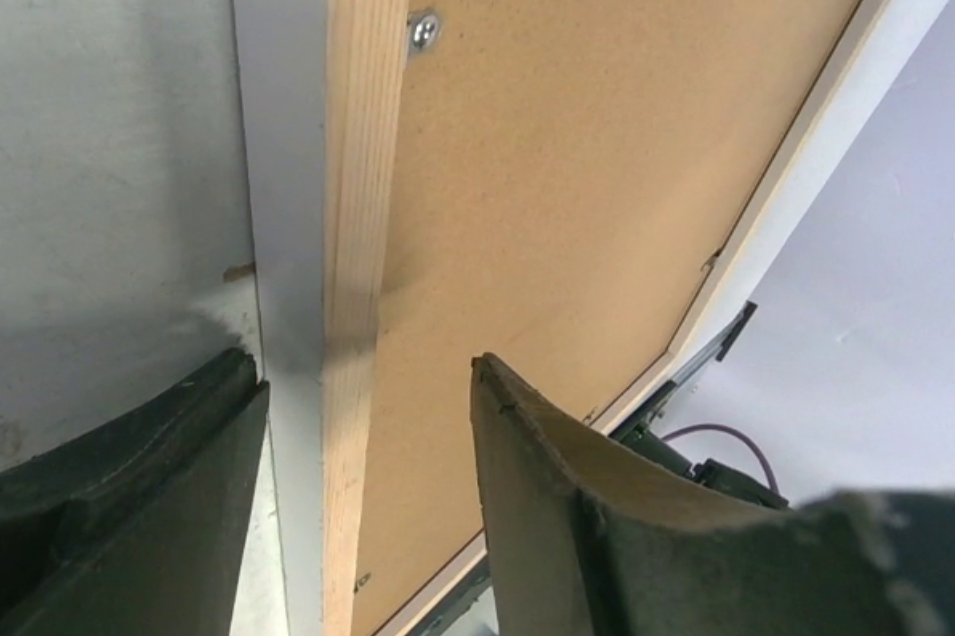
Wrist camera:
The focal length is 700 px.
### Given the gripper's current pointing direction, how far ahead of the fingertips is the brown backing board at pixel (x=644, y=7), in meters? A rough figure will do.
Around 0.08 m forward.

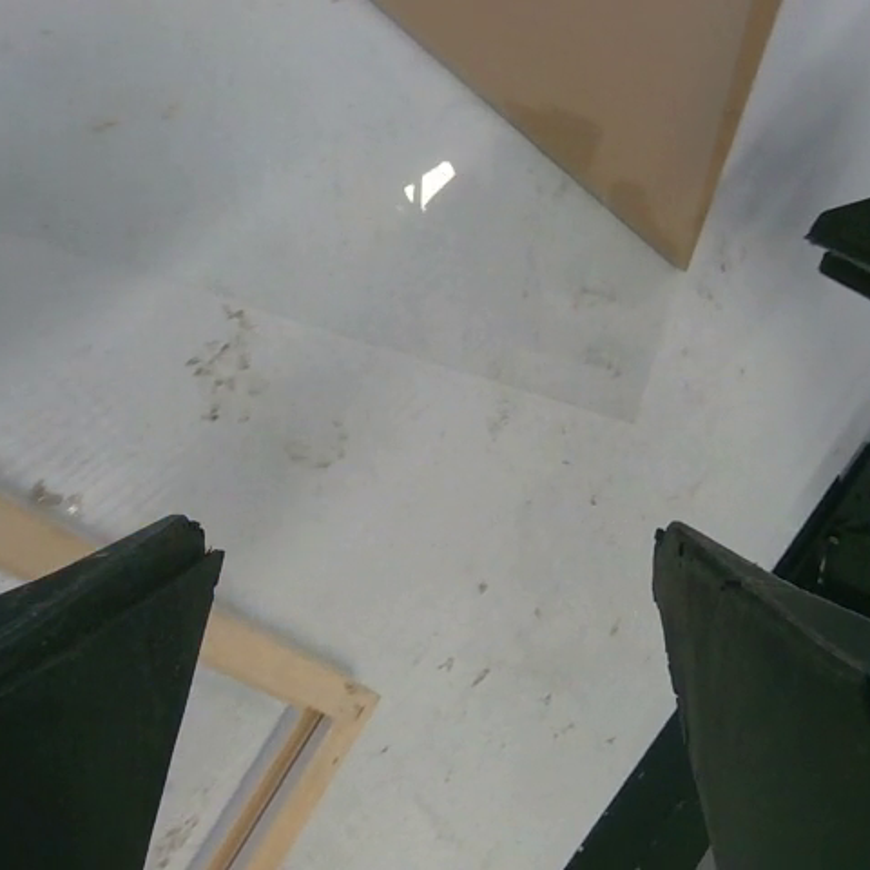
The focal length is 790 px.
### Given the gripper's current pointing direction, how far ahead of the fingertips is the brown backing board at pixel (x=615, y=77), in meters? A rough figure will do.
Around 0.26 m forward.

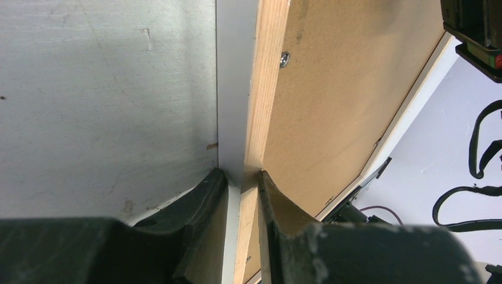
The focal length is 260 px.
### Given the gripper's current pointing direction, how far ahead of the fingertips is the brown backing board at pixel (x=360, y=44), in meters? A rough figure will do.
Around 0.08 m forward.

